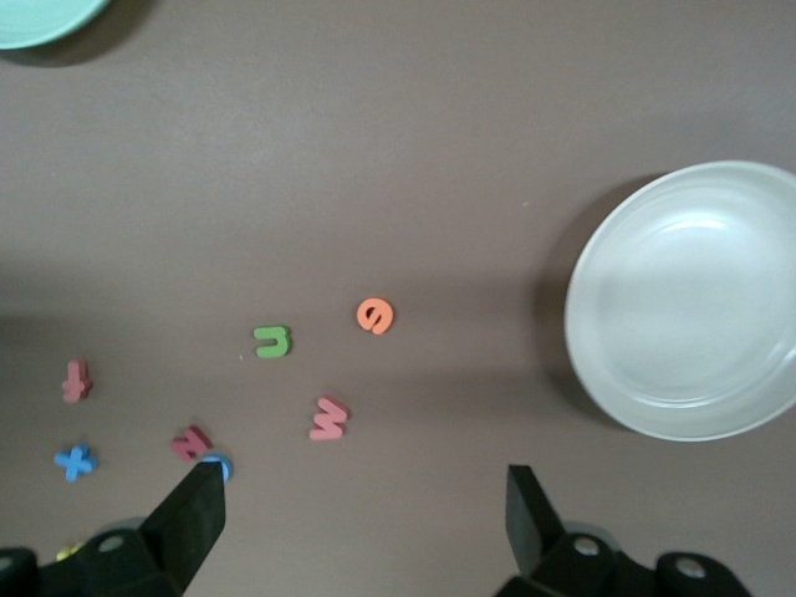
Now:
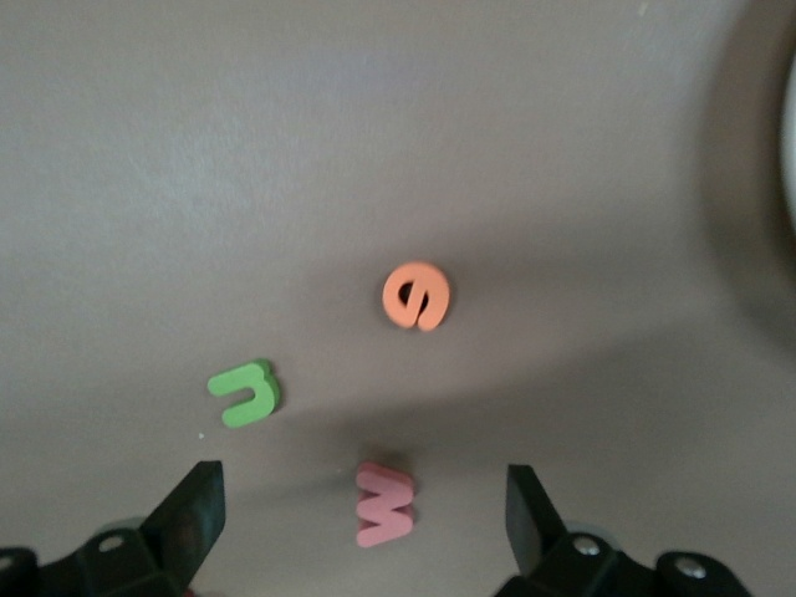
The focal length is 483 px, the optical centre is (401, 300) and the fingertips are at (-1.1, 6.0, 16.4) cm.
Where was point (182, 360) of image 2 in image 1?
[242, 314]
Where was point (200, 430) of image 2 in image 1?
[241, 354]
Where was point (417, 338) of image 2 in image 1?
[370, 337]
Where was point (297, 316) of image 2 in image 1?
[310, 308]
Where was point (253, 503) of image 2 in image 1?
[258, 400]
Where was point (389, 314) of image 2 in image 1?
[359, 320]
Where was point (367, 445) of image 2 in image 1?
[328, 385]
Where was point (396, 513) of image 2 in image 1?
[334, 425]
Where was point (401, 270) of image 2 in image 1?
[370, 300]
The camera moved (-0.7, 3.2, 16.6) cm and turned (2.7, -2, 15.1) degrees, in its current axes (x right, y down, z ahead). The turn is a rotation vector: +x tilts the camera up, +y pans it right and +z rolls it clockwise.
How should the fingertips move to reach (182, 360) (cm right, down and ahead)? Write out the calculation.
Match in image 1: (242, 314)
Lens distortion: small
With the camera's turn undone = (242, 314) rotated by (-2.7, 2, -15.1) degrees = (272, 375)
Disparity in x = 272 - 182 = 90 px
Pixels from centre = 272 - 401 = -129 px
Depth = (focal length * move right - pixels from centre * move ahead) / disparity = (483 * (-0.7) - (-129) * 16.6) / 90 = (-338.1 - (-2141.4)) / 90 = 1803.3 / 90 = 20.0 cm
Right of the camera = (x - centre x) * depth / focal length = (182 - 401) * 20.0 / 483 = -9.1 cm
Down from the camera = (y - centre y) * depth / focal length = (360 - 300) * 20.0 / 483 = 2.5 cm
Offset = (right, down, depth) - fingertips = (-9.1, 2.5, 20.0) - (-1.1, 6.0, 16.4) = (-8.0, -3.5, 3.6) cm
Would closing now pinch that exact spot? no
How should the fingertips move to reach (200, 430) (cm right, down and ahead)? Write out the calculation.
Match in image 1: (241, 354)
Lens distortion: small
With the camera's turn undone = (241, 354) rotated by (-2.7, 2, -15.1) degrees = (281, 414)
Disparity in x = 281 - 200 = 81 px
Pixels from centre = 281 - 401 = -120 px
Depth = (focal length * move right - pixels from centre * move ahead) / disparity = (483 * (-0.7) - (-120) * 16.6) / 81 = (-338.1 - (-1992)) / 81 = 1653.9 / 81 = 20.4 cm
Right of the camera = (x - centre x) * depth / focal length = (200 - 401) * 20.4 / 483 = -8.5 cm
Down from the camera = (y - centre y) * depth / focal length = (430 - 300) * 20.4 / 483 = 5.5 cm
Offset = (right, down, depth) - fingertips = (-8.5, 5.5, 20.4) - (-1.1, 6.0, 16.4) = (-7.4, -0.5, 4.0) cm
Would closing now pinch that exact spot? no
